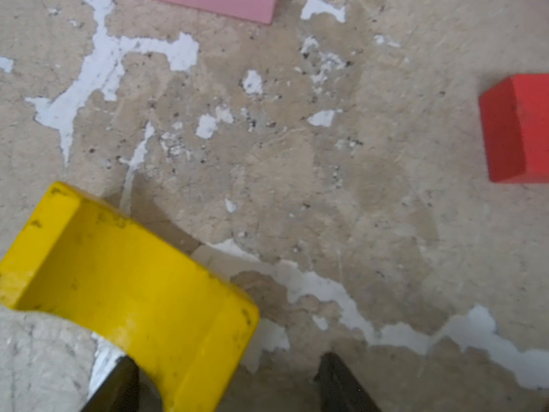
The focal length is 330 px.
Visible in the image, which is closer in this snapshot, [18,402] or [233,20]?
[18,402]

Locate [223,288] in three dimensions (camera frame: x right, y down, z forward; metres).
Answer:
(-0.014, 0.020, 0.088)

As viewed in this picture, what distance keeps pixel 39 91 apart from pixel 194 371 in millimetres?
99

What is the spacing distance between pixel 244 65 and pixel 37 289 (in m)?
0.090

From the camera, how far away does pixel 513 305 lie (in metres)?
0.116

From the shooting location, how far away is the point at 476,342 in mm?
113

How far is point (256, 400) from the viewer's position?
0.333 ft

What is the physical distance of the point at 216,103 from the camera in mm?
112

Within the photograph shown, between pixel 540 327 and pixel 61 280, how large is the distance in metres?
0.140

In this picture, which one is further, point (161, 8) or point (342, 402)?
point (161, 8)

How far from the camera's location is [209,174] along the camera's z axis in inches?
4.26

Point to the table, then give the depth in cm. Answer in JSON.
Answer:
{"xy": [108, 60], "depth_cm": 10.9}

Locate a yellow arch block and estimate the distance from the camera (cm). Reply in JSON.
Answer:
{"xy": [124, 296], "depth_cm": 9.0}

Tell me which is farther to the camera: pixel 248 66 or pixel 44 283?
pixel 248 66

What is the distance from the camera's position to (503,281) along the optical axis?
11.7 cm

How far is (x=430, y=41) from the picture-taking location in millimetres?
126

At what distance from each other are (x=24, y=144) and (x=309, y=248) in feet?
0.326

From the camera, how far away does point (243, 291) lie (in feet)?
0.344

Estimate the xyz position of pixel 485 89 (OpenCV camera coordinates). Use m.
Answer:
(0.072, -0.038, 0.126)
